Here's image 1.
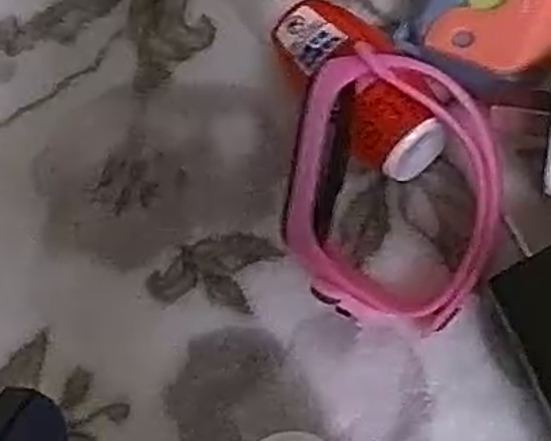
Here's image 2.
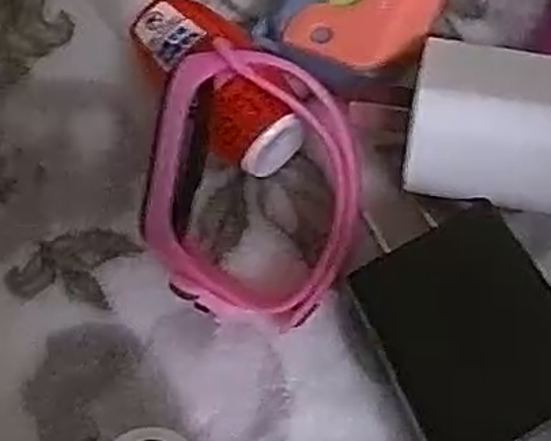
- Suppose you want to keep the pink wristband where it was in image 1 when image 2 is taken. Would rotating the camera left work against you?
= no
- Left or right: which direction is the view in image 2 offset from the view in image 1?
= right
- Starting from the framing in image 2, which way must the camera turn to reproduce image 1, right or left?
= left
